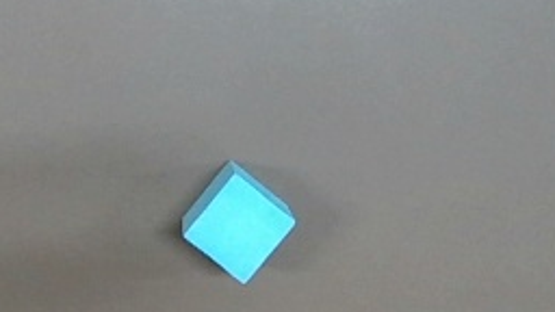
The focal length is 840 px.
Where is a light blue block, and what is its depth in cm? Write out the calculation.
Location: (239, 222)
Edge pixels: (201, 195), (274, 253)
Size in pixels = √((274 - 201)² + (253 - 195)²) = 93 px
Actual size ≈ 6.8 cm
Depth = focal length · actual size / size in pixels = 840 · 6.8 / 93 = 61.4 cm
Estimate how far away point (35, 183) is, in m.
0.67
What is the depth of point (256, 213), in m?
0.61
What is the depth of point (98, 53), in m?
0.65
